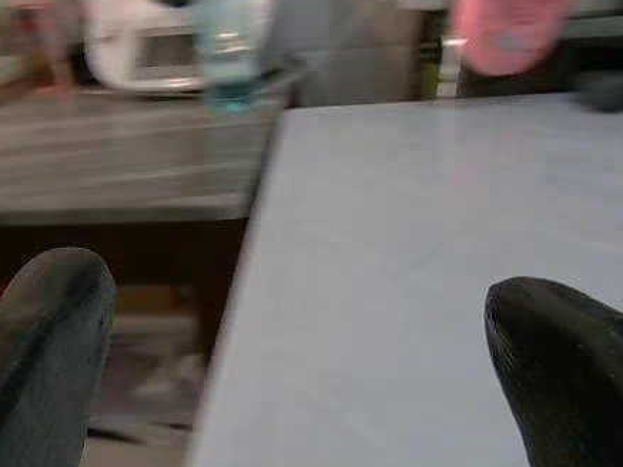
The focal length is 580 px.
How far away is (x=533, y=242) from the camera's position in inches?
14.06

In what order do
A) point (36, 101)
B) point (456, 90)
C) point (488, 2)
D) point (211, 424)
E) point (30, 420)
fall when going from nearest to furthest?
point (30, 420) → point (211, 424) → point (488, 2) → point (456, 90) → point (36, 101)

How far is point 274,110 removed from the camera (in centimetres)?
73.1

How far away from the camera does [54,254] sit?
0.089 m

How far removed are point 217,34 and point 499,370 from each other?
677 mm

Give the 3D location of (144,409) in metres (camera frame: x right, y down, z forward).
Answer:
(-0.263, 0.277, 0.882)

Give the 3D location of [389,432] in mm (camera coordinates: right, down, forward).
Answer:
(29, 74, 215)

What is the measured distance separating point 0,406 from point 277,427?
172mm

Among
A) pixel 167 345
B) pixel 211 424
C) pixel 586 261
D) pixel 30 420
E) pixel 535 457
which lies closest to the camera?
pixel 30 420

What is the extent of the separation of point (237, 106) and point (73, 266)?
0.677 metres

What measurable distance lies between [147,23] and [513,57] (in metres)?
0.509

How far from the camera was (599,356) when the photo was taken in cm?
7.4

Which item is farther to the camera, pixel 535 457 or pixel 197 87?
pixel 197 87

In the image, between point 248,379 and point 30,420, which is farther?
point 248,379

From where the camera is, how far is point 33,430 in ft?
0.210

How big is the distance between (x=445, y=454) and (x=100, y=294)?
0.156m

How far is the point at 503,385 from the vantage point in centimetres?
10.0

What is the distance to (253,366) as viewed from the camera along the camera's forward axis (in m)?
0.257

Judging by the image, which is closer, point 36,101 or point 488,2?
point 488,2

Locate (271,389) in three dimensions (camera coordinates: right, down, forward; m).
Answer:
(-0.017, 0.066, 0.241)

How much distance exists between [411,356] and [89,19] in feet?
2.642

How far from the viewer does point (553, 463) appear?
0.083 meters

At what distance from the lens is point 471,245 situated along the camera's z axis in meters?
0.357
